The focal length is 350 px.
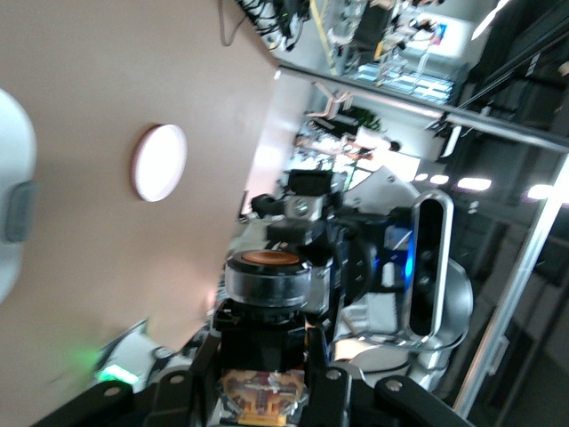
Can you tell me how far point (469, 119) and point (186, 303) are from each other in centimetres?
127.5

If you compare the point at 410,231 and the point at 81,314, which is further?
the point at 81,314

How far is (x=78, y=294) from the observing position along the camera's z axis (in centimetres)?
71.0

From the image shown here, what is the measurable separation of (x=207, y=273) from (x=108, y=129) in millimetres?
896

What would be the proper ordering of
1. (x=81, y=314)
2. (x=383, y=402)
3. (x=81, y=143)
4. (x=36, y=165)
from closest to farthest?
(x=383, y=402) → (x=36, y=165) → (x=81, y=143) → (x=81, y=314)

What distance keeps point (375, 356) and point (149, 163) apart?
639mm

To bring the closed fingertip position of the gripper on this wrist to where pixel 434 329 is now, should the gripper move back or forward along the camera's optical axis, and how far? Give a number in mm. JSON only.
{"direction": "forward", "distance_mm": 84}

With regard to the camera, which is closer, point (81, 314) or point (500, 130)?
point (81, 314)

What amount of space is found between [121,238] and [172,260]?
31.4 cm

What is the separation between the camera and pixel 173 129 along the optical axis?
851 millimetres

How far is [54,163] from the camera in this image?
1.823 feet

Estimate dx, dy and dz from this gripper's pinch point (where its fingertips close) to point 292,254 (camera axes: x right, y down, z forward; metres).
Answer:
(0.013, -0.044, 0.002)

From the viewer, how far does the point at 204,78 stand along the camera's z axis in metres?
0.928

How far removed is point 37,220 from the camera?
21.99 inches

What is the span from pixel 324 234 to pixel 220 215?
1.177 metres

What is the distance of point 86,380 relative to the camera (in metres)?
0.836

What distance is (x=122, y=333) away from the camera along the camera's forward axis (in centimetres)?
92.9

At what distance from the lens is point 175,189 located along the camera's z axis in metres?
0.964

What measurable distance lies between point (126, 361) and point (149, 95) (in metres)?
0.662

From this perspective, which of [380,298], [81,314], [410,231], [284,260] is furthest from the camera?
[81,314]

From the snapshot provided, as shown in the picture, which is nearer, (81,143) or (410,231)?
(410,231)

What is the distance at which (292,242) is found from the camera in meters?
0.218

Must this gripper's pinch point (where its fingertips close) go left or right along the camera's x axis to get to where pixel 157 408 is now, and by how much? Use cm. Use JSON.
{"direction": "left", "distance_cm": 2.6}

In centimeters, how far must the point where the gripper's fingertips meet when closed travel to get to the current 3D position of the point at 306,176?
14.2

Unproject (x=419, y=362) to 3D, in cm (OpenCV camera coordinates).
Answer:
(17.2, 18.9, 44.7)

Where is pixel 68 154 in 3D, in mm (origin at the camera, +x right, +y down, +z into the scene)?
(-369, -106, 577)

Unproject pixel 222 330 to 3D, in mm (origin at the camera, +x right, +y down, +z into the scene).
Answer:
(-26, 46, 141)
